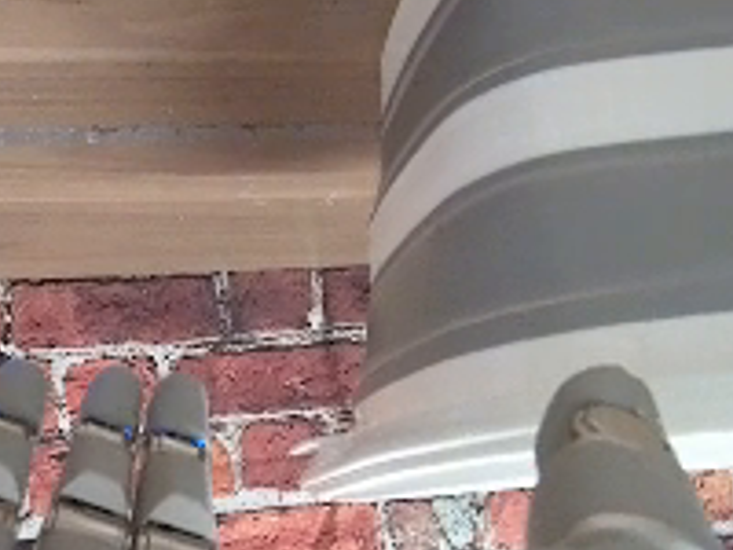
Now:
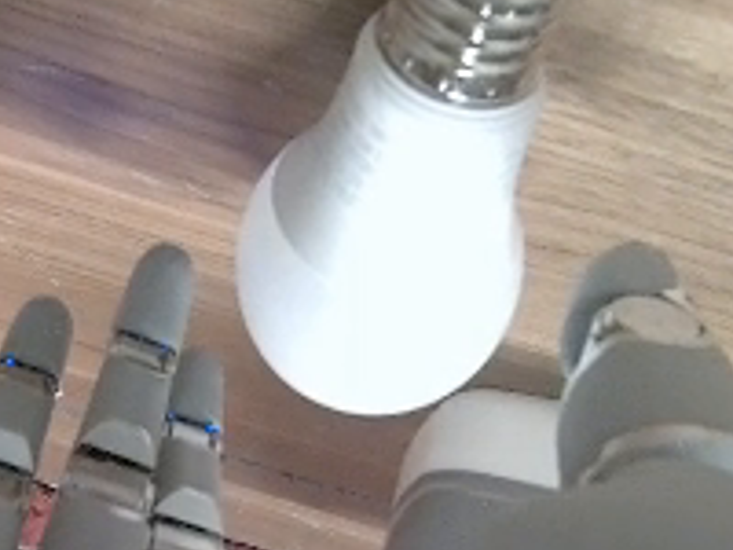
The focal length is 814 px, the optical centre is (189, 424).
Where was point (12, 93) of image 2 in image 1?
out of view
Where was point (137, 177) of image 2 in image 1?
out of view
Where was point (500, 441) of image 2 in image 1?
out of view
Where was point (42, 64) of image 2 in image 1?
out of view
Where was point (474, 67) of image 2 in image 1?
out of view
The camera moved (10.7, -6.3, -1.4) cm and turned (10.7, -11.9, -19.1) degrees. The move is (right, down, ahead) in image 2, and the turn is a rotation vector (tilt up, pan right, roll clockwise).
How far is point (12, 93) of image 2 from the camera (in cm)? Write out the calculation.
In image 1: out of view, so can't triangulate
Estimated depth ~ 21.2 cm
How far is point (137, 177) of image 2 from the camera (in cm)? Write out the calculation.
In image 1: out of view, so can't triangulate
Estimated depth ~ 23.2 cm
